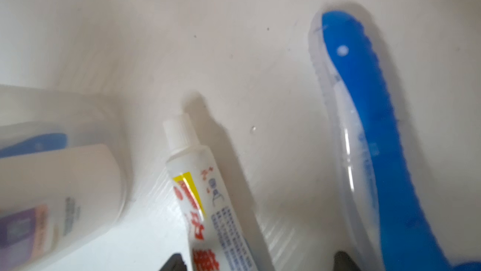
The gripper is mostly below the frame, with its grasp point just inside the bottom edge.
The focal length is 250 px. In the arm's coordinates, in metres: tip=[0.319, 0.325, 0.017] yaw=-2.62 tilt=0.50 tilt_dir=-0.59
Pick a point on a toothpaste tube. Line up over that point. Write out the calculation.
Toothpaste tube: at (217, 216)
Going straight down, the gripper lands at: (257, 268)
Error right in the picture ≈ -0.014 m
Error up in the picture ≈ 0.018 m
Picture right, in the arm's axes = (cos(yaw), sin(yaw)) = (cos(-2.62), sin(-2.62)) = (-0.867, -0.498)
Picture up, in the arm's axes = (-sin(yaw), cos(yaw)) = (0.498, -0.867)
Move = error right × picture right + error up × picture up = -0.014 × (-0.867, -0.498) + 0.018 × (0.498, -0.867) = (0.021, -0.009) m
Target = tip + move = (0.319, 0.325) + (0.021, -0.009) = (0.340, 0.316) m
Distance to move = √(0.021² + (-0.009)²) = 0.023 m
Already lined up (within 0.02 m)? 0.023 ≥ 0.02, so no
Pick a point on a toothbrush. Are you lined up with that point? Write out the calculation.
Toothbrush: at (379, 138)
Going straight down, the gripper lands at: (257, 268)
Error right in the picture ≈ 0.043 m
Error up in the picture ≈ 0.047 m
Picture right, in the arm's axes = (cos(yaw), sin(yaw)) = (cos(-2.62), sin(-2.62)) = (-0.867, -0.498)
Picture up, in the arm's axes = (-sin(yaw), cos(yaw)) = (0.498, -0.867)
Move = error right × picture right + error up × picture up = 0.043 × (-0.867, -0.498) + 0.047 × (0.498, -0.867) = (-0.014, -0.062) m
Target = tip + move = (0.319, 0.325) + (-0.014, -0.062) = (0.305, 0.263) m
Distance to move = √((-0.014)² + (-0.062)²) = 0.064 m
Lined up (within 0.02 m)? 0.064 ≥ 0.02, so no
